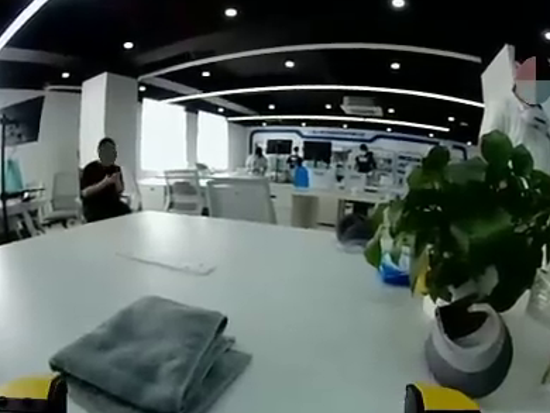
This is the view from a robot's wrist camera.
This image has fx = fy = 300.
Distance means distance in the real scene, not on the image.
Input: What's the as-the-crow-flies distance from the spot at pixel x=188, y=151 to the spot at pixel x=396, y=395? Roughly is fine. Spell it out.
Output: Six hundred four centimetres.
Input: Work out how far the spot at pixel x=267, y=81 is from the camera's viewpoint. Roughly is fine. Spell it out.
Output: Five hundred thirty-nine centimetres.
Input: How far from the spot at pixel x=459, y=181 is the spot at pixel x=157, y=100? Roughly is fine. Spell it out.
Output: Five hundred eighty-one centimetres.
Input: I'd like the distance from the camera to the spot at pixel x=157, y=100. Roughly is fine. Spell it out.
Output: Five hundred twenty-one centimetres.
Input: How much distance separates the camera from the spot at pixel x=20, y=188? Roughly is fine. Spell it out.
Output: One hundred fifty-eight centimetres.
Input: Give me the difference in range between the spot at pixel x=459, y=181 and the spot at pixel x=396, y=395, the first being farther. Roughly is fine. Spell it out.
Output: Nine centimetres.
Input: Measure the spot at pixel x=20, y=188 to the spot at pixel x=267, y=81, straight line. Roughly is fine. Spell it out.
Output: Four hundred seventy-four centimetres.
